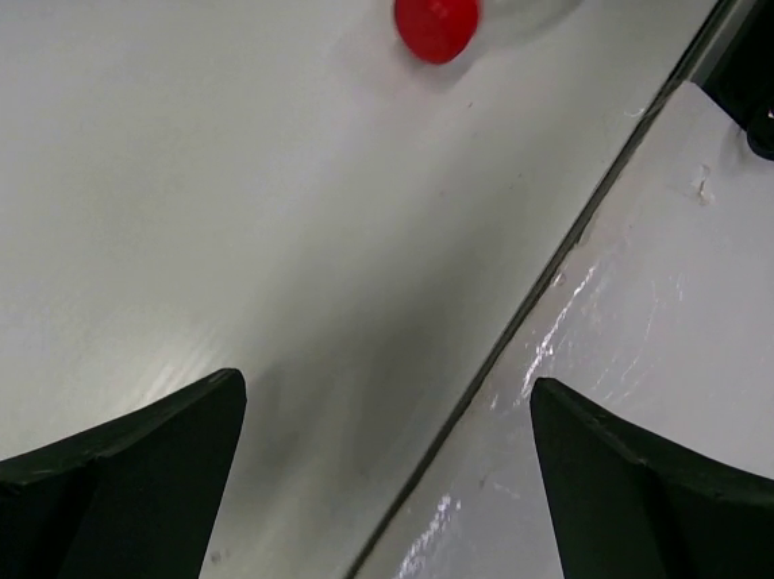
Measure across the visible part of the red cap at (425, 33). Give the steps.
Real size ~ 3.1 cm
Opposite edges: (397, 33), (474, 33)
Apparent size = 474 - 397 = 77 px
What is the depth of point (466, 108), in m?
0.24
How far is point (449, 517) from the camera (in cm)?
21.3
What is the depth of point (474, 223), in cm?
23.1
